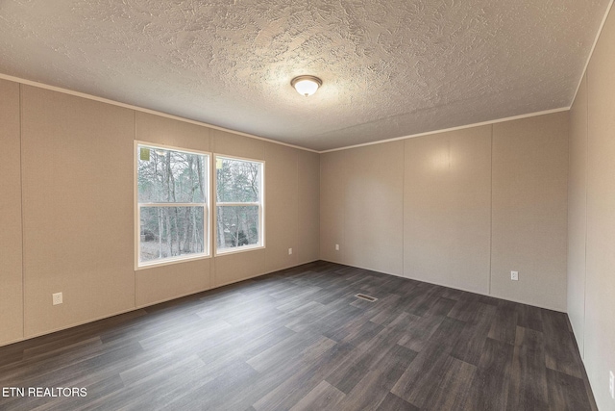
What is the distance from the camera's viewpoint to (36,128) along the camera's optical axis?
251 centimetres

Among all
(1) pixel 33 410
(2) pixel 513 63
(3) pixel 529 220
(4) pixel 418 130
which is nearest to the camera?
(1) pixel 33 410

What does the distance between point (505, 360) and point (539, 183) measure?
235 centimetres

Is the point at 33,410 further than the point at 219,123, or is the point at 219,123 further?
the point at 219,123

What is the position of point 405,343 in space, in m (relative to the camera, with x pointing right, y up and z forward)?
(0.98, -1.36, 2.44)

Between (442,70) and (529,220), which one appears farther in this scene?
(529,220)

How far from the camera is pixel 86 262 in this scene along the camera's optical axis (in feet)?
9.21

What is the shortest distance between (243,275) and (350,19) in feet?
13.0

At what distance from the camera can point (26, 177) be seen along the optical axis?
247 centimetres

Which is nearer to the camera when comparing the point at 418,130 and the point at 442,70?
the point at 442,70

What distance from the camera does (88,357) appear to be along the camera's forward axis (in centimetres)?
218

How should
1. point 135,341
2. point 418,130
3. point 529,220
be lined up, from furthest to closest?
point 418,130 → point 529,220 → point 135,341

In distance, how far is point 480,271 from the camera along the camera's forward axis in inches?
145

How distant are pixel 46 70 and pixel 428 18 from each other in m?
3.25

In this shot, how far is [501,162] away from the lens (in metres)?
3.51

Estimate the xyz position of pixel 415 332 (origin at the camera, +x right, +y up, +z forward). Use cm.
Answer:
(116, -136, 264)

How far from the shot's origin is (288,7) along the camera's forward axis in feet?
4.90

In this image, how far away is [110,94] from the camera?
278 centimetres

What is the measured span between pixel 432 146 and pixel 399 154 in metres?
0.58

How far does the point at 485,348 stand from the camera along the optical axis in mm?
2340

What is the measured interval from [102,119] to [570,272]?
576 cm

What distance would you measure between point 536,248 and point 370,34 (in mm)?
3479

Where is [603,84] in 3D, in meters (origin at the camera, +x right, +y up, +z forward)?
(1.93, 0.79, 1.60)
